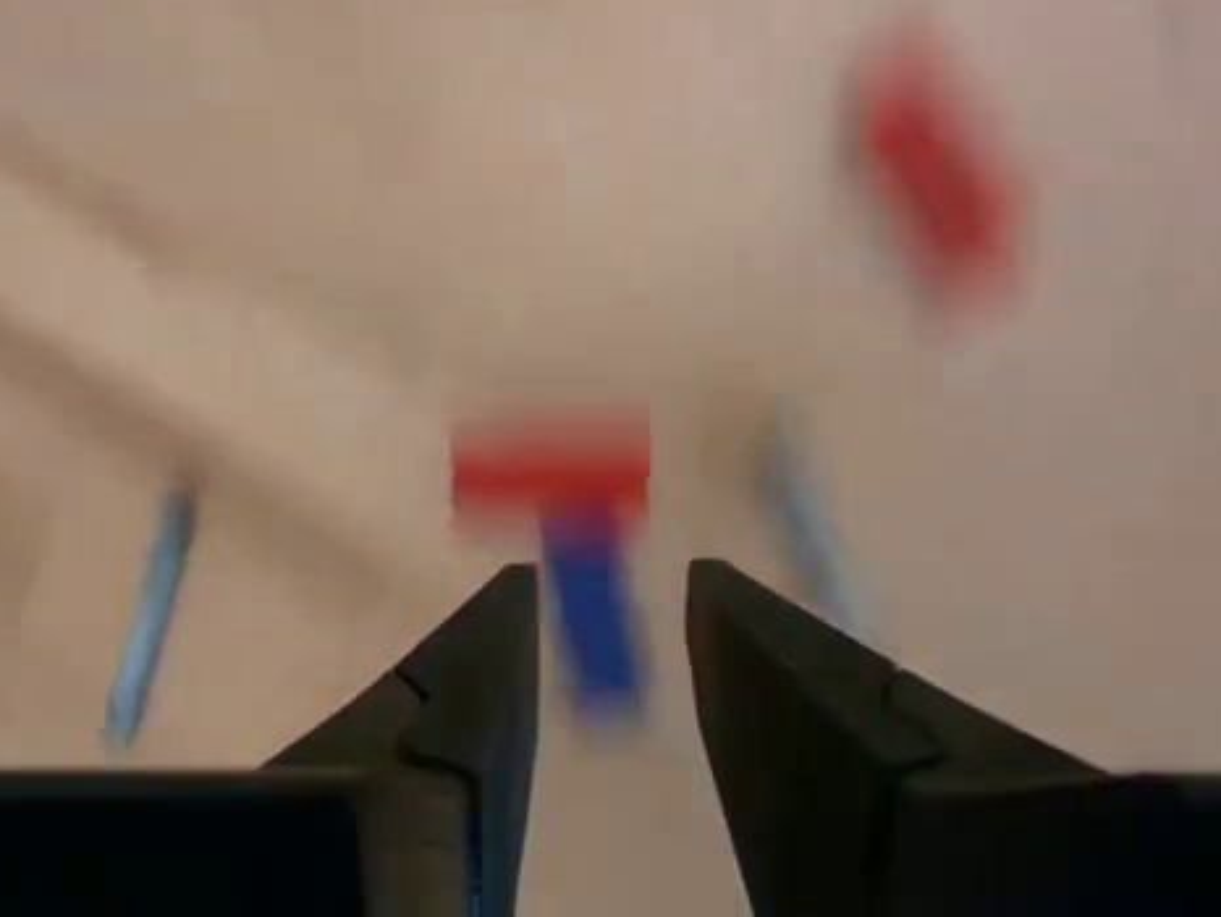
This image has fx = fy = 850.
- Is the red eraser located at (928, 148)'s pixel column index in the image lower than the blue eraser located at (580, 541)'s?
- no
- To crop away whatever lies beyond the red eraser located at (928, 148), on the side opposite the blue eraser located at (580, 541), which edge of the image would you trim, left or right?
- right
